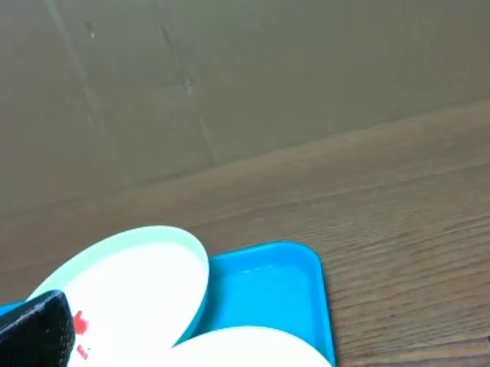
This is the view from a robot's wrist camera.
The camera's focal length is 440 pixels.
The light blue plate at pixel column 128, row 285: left or right of the hand? Return JSON. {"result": "left"}
In gripper-forward terms, how far away is the light blue plate at pixel column 128, row 285 from the tips? Give it in millimeters. Return JSON. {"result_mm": 257}
